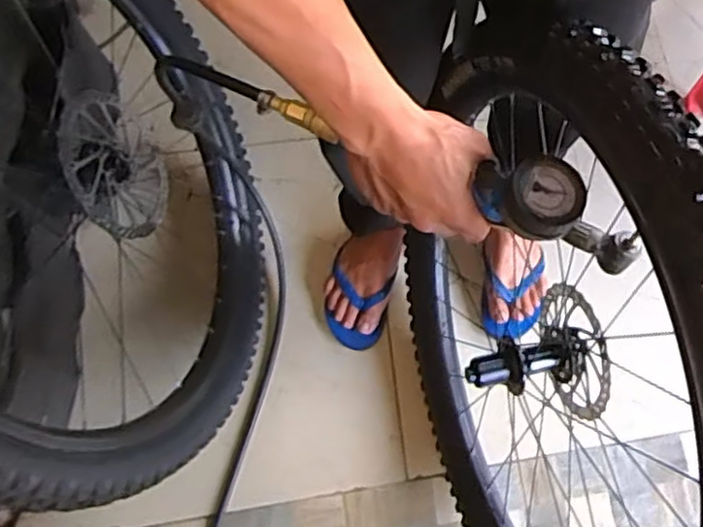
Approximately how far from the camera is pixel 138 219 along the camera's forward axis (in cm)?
89.6

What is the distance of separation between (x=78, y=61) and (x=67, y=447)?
658 millimetres

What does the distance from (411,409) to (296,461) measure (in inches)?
7.33

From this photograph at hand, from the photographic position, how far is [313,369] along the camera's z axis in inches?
45.20

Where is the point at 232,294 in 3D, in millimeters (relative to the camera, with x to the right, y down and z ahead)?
(-167, 43, 1115)

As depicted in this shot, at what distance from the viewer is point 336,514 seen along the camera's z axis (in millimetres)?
1078

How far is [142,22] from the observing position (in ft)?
3.428

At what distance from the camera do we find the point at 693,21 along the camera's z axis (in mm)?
1315

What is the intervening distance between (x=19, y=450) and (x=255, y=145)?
2.141 ft

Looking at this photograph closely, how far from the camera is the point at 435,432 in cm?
108.4

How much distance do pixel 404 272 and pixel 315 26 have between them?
71.2 cm

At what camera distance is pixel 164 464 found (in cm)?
86.6

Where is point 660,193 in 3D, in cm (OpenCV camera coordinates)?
(21.2, -4.8, 44.3)

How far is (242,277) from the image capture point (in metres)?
1.144

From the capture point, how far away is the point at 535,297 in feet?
3.593

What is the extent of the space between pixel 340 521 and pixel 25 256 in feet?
1.909

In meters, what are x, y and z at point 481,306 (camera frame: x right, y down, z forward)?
(0.221, 0.069, 1.140)

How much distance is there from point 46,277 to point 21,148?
186 millimetres
